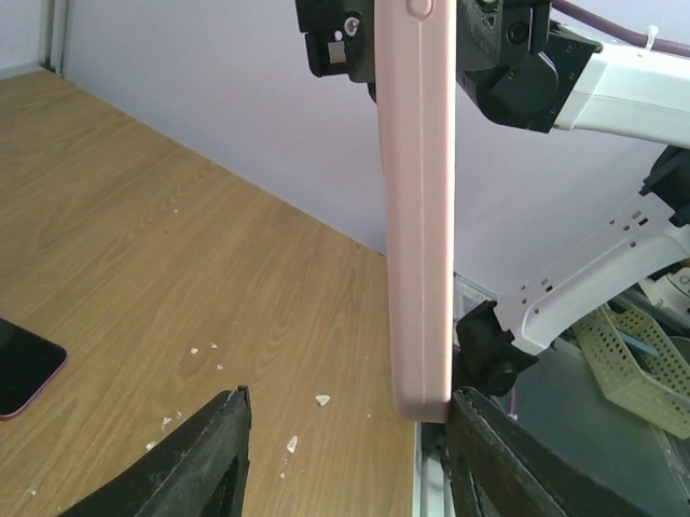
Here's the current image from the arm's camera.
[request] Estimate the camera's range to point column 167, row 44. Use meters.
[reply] Roughly 0.669m.
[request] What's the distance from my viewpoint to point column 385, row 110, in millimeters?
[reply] Roughly 71mm.
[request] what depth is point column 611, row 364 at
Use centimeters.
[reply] Roughly 76.4cm.
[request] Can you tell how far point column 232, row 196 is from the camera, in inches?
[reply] Roughly 26.1in.
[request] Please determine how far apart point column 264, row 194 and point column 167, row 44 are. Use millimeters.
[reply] Roughly 280mm.
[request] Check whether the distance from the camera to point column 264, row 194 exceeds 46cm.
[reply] Yep.
